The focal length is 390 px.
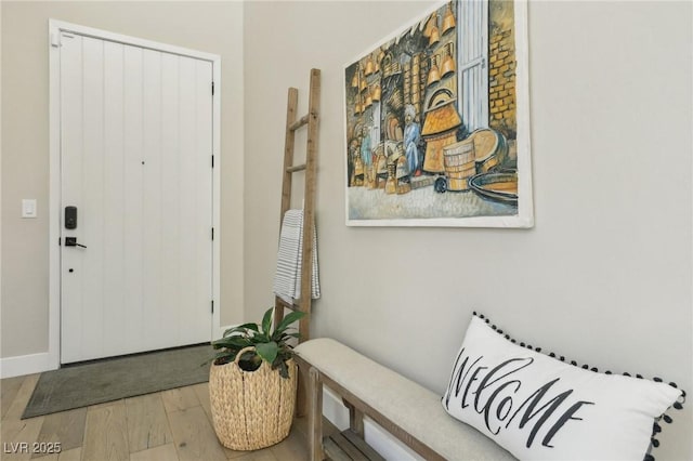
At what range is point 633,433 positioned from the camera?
2.38 ft

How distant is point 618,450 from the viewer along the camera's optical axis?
723 millimetres

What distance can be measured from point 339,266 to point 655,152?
1.36 metres

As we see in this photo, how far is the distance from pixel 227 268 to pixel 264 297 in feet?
1.86

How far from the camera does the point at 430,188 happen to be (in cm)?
138

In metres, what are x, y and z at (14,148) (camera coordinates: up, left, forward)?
(0.53, 2.14, 2.54)

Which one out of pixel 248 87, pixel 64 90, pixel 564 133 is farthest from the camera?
pixel 248 87

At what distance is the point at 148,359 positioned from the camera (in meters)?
2.81

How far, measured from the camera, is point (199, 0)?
312 centimetres

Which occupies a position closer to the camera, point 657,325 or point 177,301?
point 657,325

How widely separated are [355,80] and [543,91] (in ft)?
3.07

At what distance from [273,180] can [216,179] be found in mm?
714

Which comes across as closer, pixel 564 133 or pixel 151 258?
pixel 564 133

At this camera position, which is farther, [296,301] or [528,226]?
[296,301]

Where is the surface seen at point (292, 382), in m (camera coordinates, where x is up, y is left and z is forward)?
(-0.69, 0.24, 1.80)

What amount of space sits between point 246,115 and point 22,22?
1504mm

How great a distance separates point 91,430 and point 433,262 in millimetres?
1802

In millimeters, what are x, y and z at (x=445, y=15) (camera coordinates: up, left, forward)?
(717, -330, 1316)

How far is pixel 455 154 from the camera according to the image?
4.19 feet

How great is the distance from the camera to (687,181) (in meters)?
0.80

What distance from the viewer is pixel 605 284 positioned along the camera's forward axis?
927 mm

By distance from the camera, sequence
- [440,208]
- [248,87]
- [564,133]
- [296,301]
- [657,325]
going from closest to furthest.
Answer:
[657,325]
[564,133]
[440,208]
[296,301]
[248,87]

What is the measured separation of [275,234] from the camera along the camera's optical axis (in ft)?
8.72
